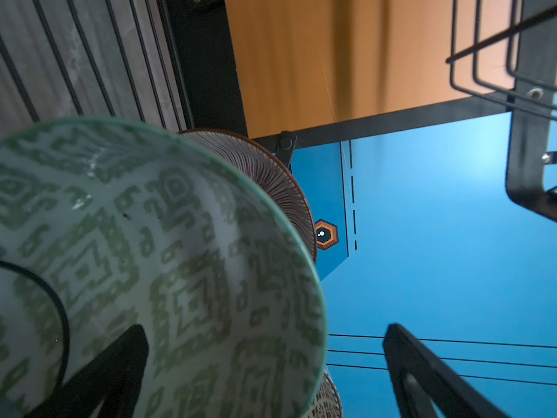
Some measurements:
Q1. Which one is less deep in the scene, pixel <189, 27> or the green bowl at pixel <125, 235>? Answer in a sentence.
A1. Of the green bowl at pixel <125, 235> and pixel <189, 27>, the one nearer the lens is the green bowl at pixel <125, 235>.

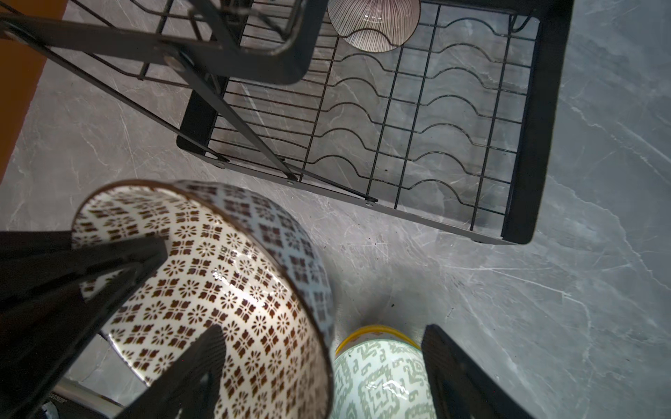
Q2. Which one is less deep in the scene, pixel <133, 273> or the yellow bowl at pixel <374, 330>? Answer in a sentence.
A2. Of the yellow bowl at pixel <374, 330> and pixel <133, 273>, the one nearer the lens is pixel <133, 273>.

